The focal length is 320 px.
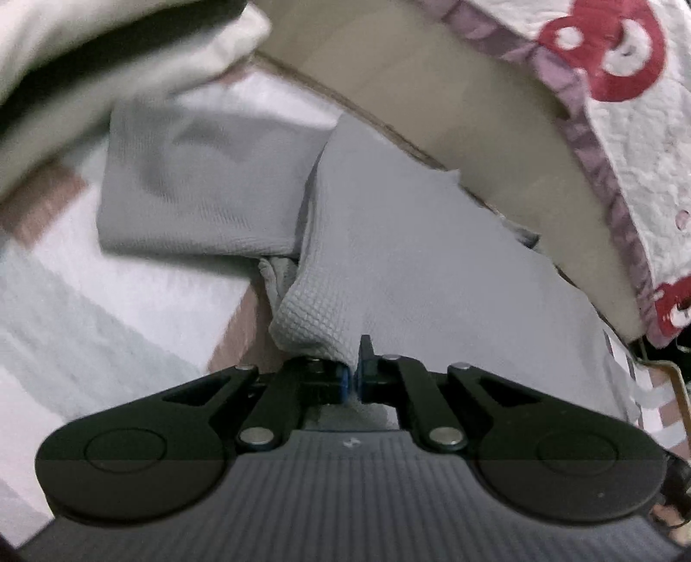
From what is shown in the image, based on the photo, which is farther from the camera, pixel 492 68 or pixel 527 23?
pixel 492 68

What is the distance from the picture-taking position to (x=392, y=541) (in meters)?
0.04

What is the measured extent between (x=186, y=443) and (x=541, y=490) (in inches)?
2.78

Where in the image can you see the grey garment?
[415, 260]

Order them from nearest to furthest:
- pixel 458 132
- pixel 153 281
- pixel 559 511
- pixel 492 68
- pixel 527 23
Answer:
pixel 559 511 → pixel 153 281 → pixel 527 23 → pixel 492 68 → pixel 458 132

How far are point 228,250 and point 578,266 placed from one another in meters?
0.62

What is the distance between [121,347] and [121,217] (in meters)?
0.07

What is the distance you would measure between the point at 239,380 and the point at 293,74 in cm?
41.2

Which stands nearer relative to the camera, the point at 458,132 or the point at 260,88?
the point at 260,88

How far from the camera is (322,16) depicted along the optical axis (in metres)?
0.34

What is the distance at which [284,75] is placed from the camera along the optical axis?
0.35 meters

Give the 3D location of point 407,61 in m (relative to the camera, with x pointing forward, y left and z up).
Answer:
(0.370, -0.073, 0.283)

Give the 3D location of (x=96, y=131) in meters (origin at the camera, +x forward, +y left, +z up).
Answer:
(0.164, 0.189, 0.101)

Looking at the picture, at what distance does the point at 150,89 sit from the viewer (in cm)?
20.6

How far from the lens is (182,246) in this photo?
0.513 feet

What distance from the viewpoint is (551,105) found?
34.8 cm

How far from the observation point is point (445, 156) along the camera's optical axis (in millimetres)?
456

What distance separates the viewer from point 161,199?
0.523 feet
